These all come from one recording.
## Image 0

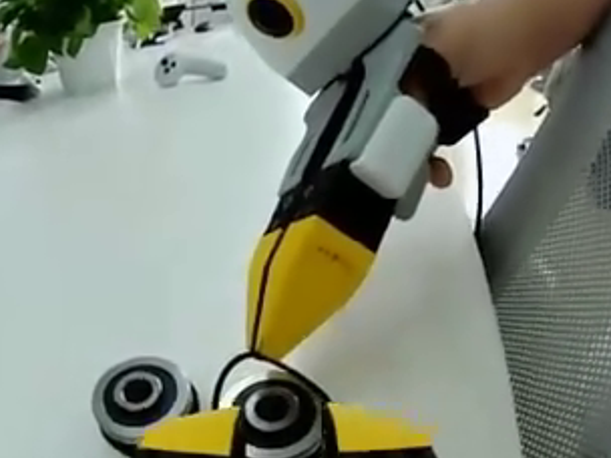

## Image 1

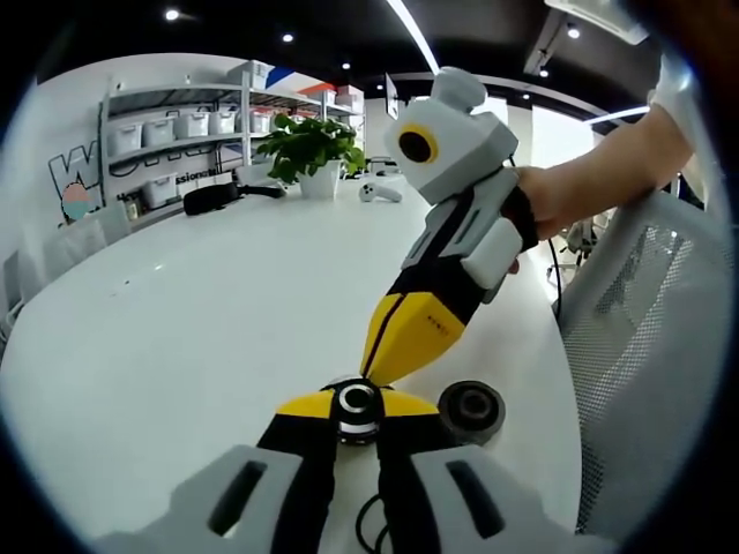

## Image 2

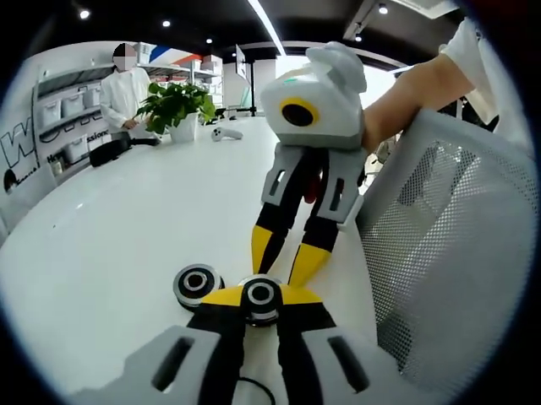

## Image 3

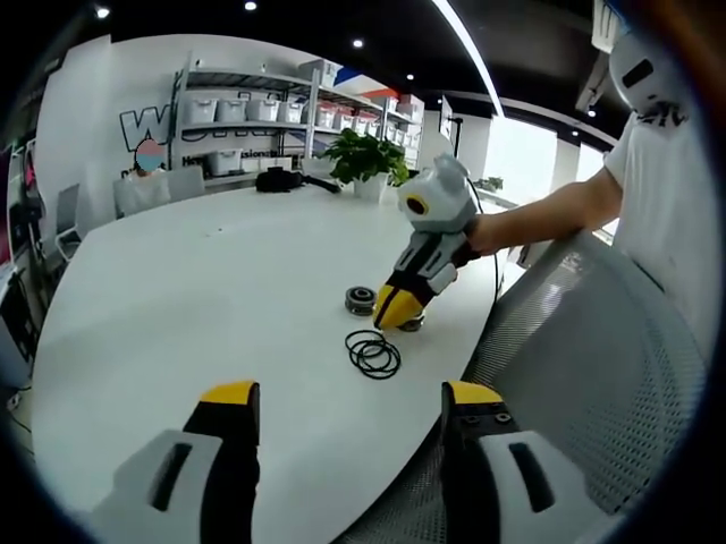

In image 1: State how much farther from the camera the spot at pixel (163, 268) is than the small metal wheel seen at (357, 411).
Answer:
Around 20.4 centimeters deeper.
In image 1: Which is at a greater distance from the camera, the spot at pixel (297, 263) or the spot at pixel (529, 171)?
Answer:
The spot at pixel (297, 263) is the more distant one.
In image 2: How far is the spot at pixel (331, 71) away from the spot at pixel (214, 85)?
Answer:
Just about 481.7 centimeters.
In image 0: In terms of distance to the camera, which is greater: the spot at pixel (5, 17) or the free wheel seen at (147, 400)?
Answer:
That's the spot at pixel (5, 17).
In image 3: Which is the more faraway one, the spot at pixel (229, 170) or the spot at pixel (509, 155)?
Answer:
The spot at pixel (509, 155), I'd say.
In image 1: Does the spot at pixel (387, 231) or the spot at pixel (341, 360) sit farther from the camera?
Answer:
The spot at pixel (387, 231) is the more distant one.
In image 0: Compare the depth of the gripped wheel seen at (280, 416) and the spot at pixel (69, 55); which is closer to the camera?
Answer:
It looks like the gripped wheel seen at (280, 416) is nearer.
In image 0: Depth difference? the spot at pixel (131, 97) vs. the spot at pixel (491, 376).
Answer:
It's 45.9 centimeters farther away.
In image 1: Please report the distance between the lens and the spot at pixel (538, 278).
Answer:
28.5 centimeters from the camera.
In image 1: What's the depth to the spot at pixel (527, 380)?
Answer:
Maybe 14.5 centimeters.
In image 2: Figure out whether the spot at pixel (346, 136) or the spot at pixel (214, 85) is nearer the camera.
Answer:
It's the spot at pixel (346, 136).
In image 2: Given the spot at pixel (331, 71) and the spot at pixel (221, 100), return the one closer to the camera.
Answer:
Closer: the spot at pixel (331, 71)
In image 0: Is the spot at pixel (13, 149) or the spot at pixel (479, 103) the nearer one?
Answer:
The spot at pixel (479, 103) sits closer.
